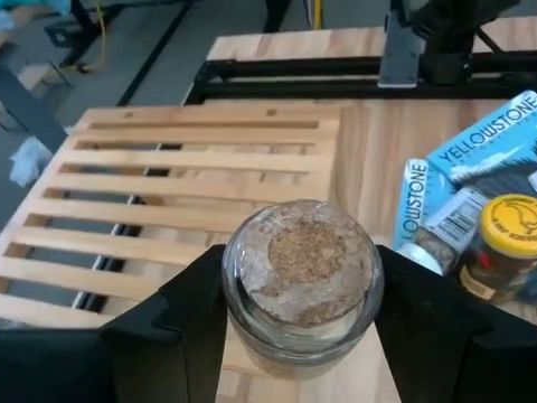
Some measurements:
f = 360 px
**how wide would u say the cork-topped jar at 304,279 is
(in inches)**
1.6 inches

